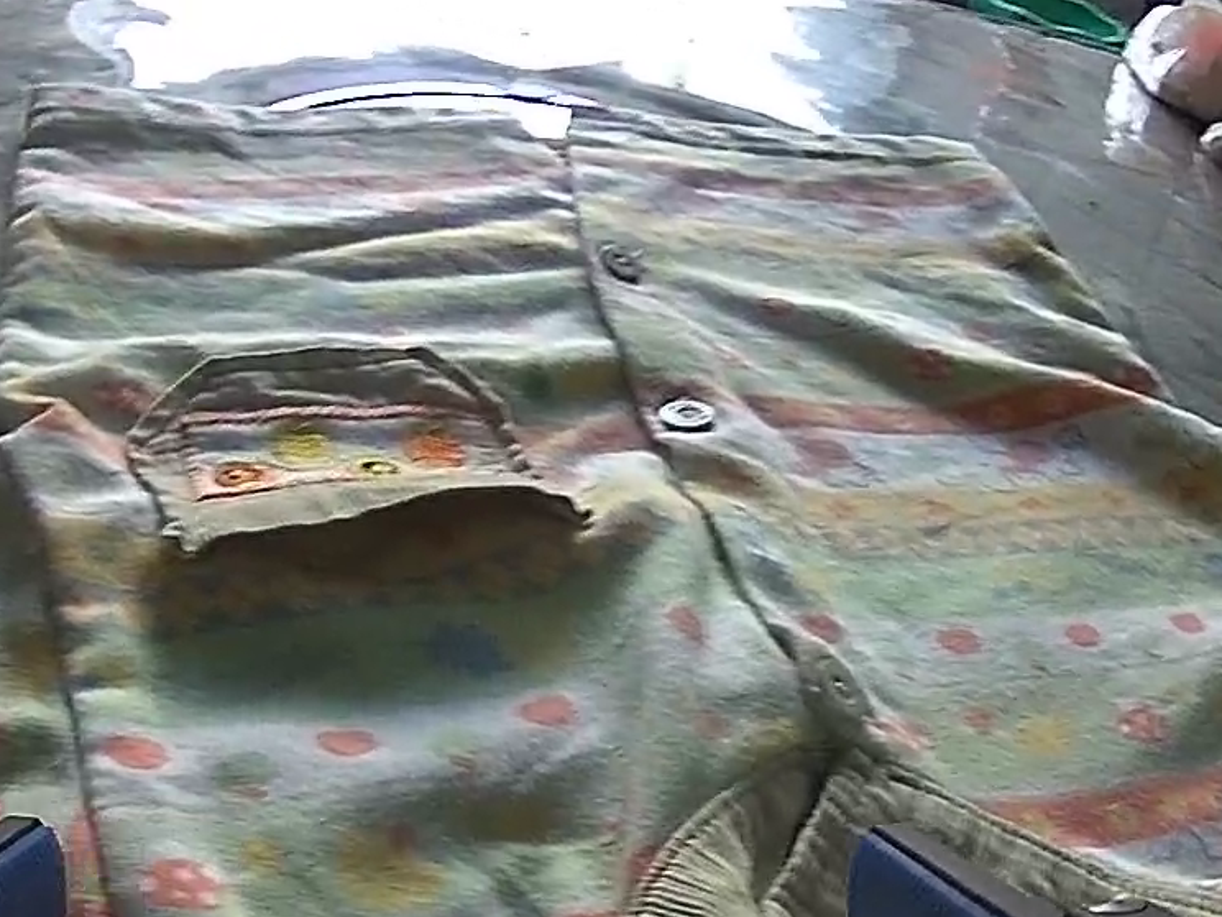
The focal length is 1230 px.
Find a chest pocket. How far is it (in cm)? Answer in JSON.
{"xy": [309, 436], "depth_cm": 25.7}
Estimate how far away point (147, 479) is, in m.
0.233
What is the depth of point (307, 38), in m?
0.429
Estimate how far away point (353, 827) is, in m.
0.179
